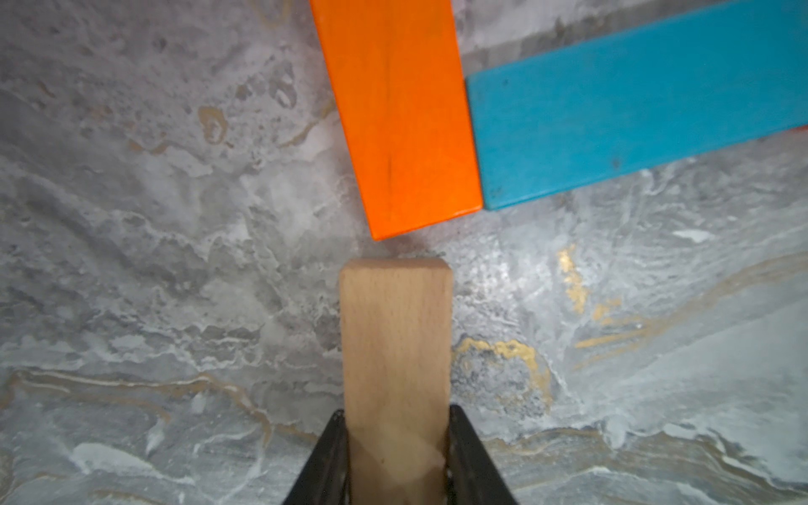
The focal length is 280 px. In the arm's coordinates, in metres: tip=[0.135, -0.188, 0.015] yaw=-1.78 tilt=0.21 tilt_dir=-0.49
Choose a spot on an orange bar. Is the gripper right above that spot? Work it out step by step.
Orange bar: pixel (388, 43)
Spot straight below the gripper: (396, 418)
Gap right in the picture ≈ -0.002 m
Gap up in the picture ≈ 0.098 m
Picture right, in the arm's axes = (cos(yaw), sin(yaw)) = (cos(-1.78), sin(-1.78)) = (-0.208, -0.978)
Picture up, in the arm's axes = (-sin(yaw), cos(yaw)) = (0.978, -0.208)
Move = gap right × picture right + gap up × picture up = -0.002 × (-0.208, -0.978) + 0.098 × (0.978, -0.208) = (0.096, -0.018) m
Target = tip + move = (0.135, -0.188) + (0.096, -0.018) = (0.231, -0.206) m
Length of the move = √(0.096² + (-0.018)²) = 0.098 m
Lined up (within 0.02 m)? 0.098 ≥ 0.02, so no
